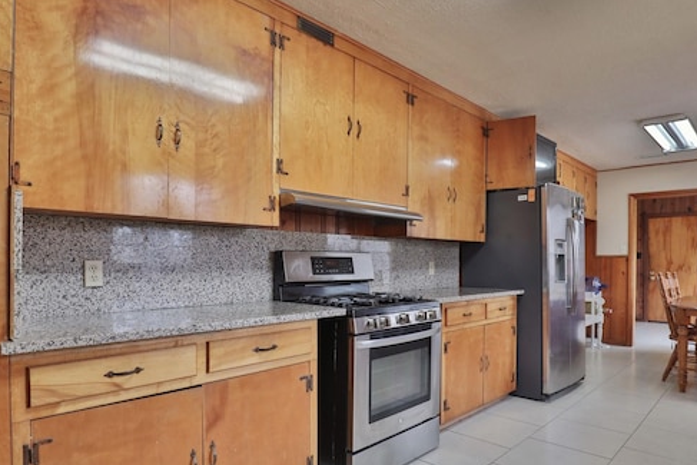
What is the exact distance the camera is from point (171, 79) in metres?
1.92

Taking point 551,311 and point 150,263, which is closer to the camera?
point 150,263

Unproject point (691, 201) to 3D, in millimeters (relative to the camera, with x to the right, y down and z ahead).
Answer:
(5826, -526, 7446)

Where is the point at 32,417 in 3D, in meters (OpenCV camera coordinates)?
(-0.92, 0.54, 1.30)

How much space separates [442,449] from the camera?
8.41ft

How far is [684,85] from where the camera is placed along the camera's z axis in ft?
10.5

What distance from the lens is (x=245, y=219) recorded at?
2127mm

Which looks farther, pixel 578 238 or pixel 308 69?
pixel 578 238

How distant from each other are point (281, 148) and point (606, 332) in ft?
17.6

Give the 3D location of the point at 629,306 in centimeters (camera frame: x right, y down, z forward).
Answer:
(360, 96, 557)

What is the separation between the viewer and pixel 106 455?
1.42 metres

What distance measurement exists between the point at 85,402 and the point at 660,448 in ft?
9.86

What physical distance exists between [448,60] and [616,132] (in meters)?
2.46

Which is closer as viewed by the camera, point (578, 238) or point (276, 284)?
point (276, 284)

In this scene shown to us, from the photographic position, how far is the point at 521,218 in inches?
140

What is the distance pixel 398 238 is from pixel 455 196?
1.96 feet

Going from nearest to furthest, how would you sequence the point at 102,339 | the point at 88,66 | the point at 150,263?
the point at 102,339 → the point at 88,66 → the point at 150,263

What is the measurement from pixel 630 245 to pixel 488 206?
3.21 metres

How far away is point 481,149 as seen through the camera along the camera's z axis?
12.3 feet

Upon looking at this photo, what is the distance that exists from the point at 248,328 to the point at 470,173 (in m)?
2.43

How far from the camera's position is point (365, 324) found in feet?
7.07

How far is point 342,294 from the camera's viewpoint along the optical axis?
2.82 m

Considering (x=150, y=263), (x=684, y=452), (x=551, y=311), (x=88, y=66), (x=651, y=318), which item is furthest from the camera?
(x=651, y=318)
